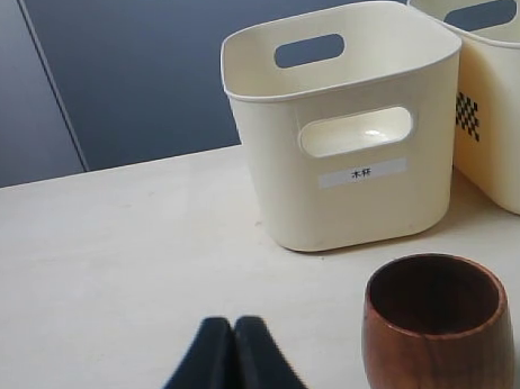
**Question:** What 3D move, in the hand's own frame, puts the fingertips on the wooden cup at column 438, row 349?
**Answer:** 10.1 cm to the right; 8.4 cm down; 12.7 cm forward.

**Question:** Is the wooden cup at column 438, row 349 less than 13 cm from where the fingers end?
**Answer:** Nope.

